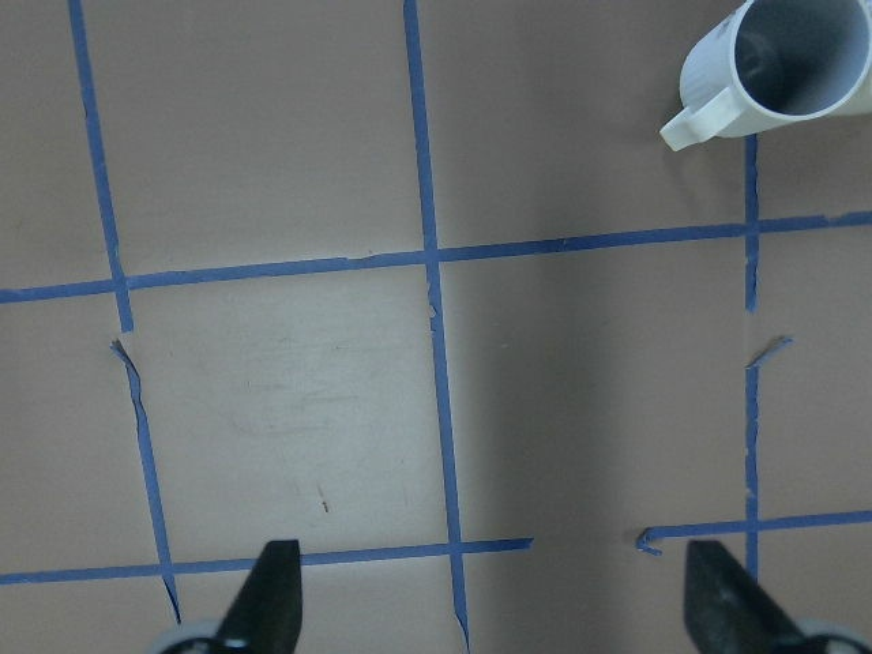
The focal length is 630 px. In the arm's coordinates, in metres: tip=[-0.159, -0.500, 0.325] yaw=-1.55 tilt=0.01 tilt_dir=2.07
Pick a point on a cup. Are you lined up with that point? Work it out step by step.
Cup: at (782, 61)
Going straight down, the gripper lands at: (462, 354)
Offset right in the image ≈ 0.229 m
Offset up in the image ≈ 0.207 m
Image right, in the arm's axes = (cos(yaw), sin(yaw)) = (cos(-1.55), sin(-1.55)) = (0.021, -1.000)
Image up, in the arm's axes = (-sin(yaw), cos(yaw)) = (1.000, 0.021)
Move = offset right × image right + offset up × image up = 0.229 × (0.021, -1.000) + 0.207 × (1.000, 0.021) = (0.212, -0.225) m
New position = tip + move = (-0.159, -0.500) + (0.212, -0.225) = (0.053, -0.725) m
Length of the move = √(0.212² + (-0.225)²) = 0.309 m
Lined up (within 0.02 m)? 0.309 ≥ 0.02, so no
